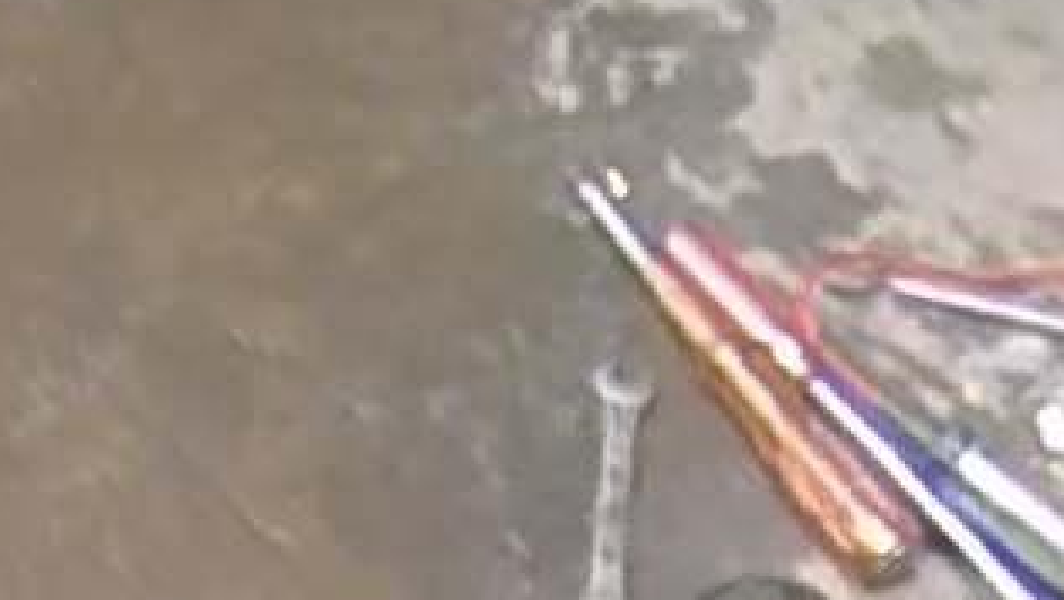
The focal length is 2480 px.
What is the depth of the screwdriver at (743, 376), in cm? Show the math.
Edges: (573, 186), (898, 576)
Real size across the view: about 18.2 cm
Apparent size = sqrt((898 - 573)^2 + (576 - 186)^2) = 508 px
Depth = focal length * real size / apparent size = 2480 * 18.2 / 508 = 88.9 cm
